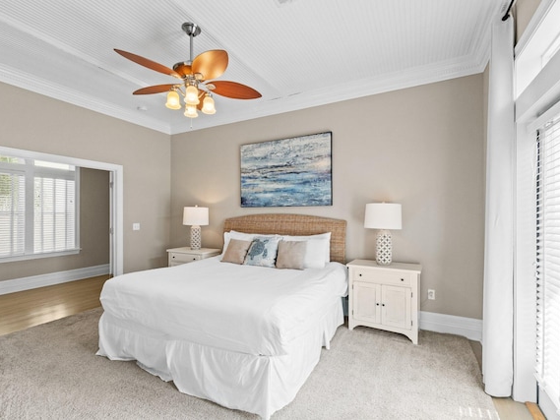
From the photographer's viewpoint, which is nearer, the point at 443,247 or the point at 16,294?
the point at 443,247

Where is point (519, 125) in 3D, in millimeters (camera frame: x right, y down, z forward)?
(1644, -581, 2011)

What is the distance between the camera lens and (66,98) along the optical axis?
12.1 ft

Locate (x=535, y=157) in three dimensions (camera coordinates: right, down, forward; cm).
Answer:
(171, -35, 196)

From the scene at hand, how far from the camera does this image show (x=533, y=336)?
6.47ft

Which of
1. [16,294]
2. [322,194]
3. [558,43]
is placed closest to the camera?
[558,43]

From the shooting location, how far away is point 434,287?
3.16 m

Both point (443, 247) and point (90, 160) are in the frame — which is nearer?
point (443, 247)

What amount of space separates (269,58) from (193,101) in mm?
1141

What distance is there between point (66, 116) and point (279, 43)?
2918 mm

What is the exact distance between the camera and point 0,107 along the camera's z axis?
3149 millimetres

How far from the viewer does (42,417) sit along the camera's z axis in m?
1.81

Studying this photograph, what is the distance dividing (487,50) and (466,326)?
2672 mm

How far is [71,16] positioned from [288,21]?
1.72 m

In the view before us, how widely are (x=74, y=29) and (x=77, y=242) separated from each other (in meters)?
4.45

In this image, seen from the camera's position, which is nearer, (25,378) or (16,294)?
(25,378)

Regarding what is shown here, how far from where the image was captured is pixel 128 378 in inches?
88.0

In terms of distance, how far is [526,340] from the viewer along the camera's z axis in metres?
1.99

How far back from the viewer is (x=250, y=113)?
4.30m

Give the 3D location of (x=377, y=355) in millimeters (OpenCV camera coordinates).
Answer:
(865, 1294, 2595)

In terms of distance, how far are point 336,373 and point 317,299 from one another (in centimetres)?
59

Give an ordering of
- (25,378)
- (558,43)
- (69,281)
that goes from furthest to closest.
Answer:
(69,281) > (25,378) > (558,43)

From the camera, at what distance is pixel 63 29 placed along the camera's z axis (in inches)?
96.6
